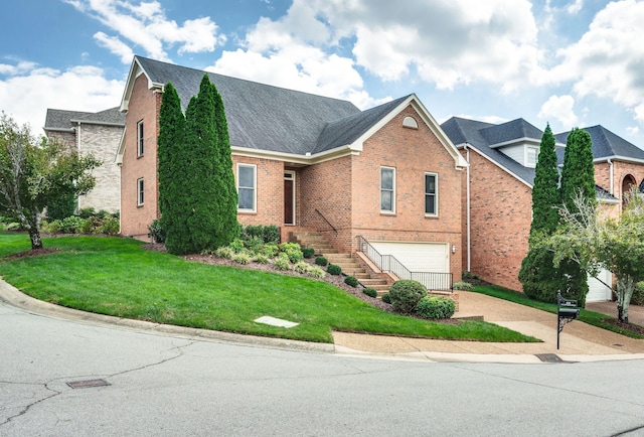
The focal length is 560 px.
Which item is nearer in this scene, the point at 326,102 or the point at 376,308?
the point at 376,308

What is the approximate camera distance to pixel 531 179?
27266 millimetres

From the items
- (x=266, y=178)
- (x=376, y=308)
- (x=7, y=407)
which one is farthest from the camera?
(x=266, y=178)

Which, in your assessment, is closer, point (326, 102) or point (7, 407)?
point (7, 407)

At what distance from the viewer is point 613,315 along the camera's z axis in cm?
2286

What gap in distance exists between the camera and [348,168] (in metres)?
22.6

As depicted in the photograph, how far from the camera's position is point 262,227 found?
22344 millimetres

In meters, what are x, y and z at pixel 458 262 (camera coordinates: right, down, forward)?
(6.25, 2.01, 25.81)

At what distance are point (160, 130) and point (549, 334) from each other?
14844 millimetres

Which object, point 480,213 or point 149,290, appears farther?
point 480,213

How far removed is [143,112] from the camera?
964 inches

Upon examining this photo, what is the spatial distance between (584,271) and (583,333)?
15.1 ft

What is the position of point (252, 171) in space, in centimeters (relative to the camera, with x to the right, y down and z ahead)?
(-291, -195, 2344)

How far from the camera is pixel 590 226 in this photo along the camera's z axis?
1841cm

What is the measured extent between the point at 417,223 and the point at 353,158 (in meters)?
4.33

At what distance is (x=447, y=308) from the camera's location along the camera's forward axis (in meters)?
15.9

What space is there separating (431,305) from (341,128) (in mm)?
12193

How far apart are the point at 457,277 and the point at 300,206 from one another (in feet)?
25.8

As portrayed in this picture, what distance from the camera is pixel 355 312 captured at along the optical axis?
15.1m

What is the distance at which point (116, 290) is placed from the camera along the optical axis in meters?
13.6

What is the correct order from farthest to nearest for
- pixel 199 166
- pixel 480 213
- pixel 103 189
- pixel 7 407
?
pixel 103 189 → pixel 480 213 → pixel 199 166 → pixel 7 407

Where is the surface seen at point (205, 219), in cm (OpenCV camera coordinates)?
(-393, 2, 1905)

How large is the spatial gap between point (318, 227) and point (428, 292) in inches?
291
